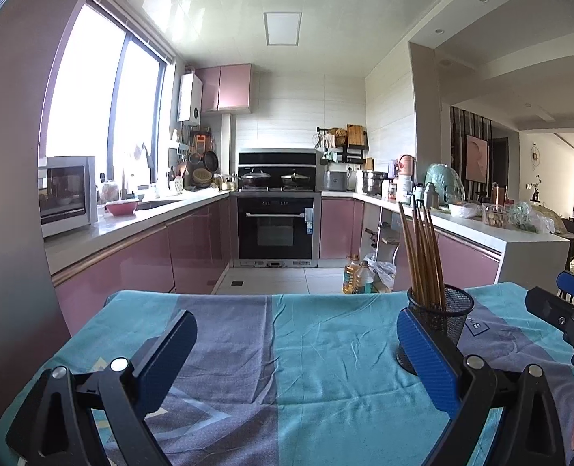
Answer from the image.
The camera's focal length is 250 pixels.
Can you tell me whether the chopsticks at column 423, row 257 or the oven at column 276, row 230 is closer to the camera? the chopsticks
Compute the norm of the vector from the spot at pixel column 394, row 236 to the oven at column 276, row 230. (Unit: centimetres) 120.5 cm
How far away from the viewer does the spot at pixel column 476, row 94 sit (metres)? 2.196 m
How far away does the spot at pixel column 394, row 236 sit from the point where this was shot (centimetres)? 161.8 cm
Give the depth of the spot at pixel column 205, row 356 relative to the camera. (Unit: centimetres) 27.9 cm
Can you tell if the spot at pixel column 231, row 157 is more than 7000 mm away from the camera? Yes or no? no
